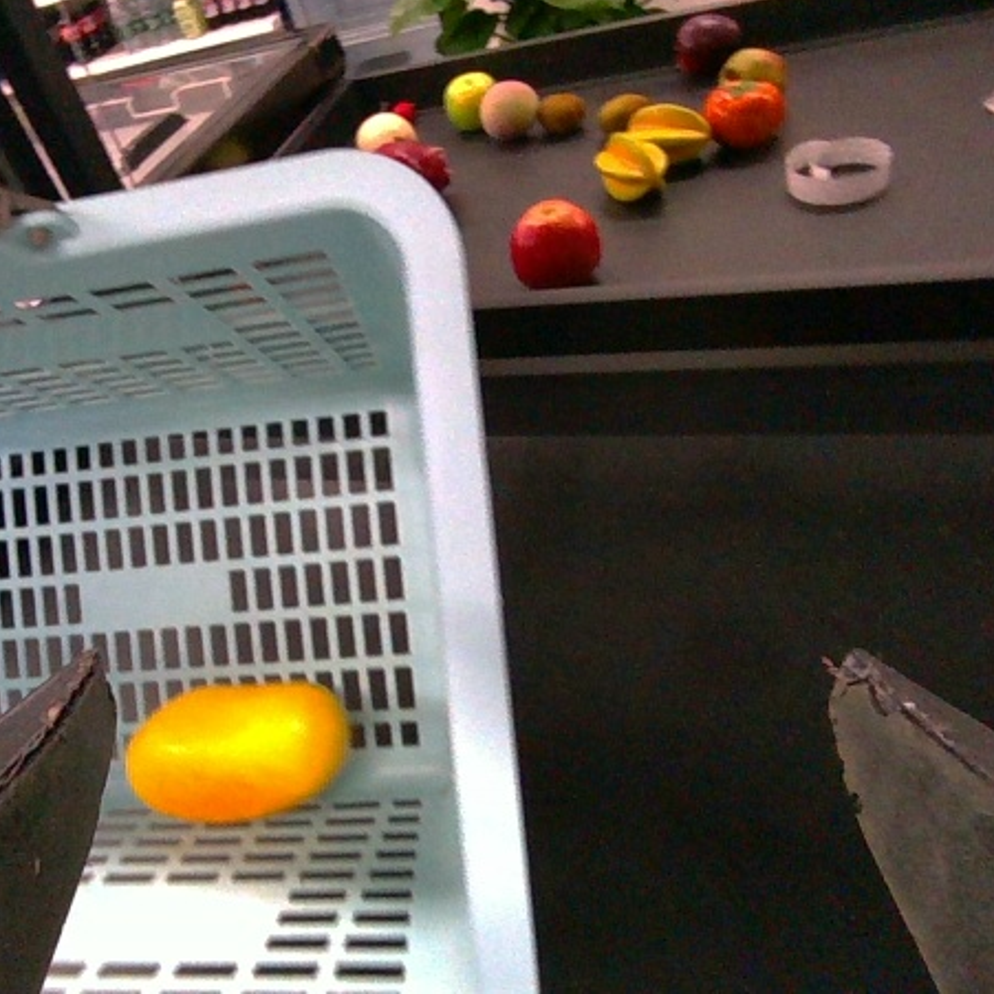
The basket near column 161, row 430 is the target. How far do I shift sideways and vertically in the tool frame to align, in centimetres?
In the gripper's frame, pointing the fingers straight at the basket near column 161, row 430 calls for a shift of 12.3 cm to the left and 14.1 cm down.
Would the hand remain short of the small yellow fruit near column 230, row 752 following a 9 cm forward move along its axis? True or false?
True
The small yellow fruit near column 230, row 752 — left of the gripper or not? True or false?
True
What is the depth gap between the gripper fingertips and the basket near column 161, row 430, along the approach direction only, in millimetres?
The basket near column 161, row 430 is 335 mm ahead.
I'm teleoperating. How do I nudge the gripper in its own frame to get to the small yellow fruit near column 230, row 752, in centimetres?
It's 7.7 cm to the left, 24.3 cm down and 20.9 cm forward in the gripper's frame.
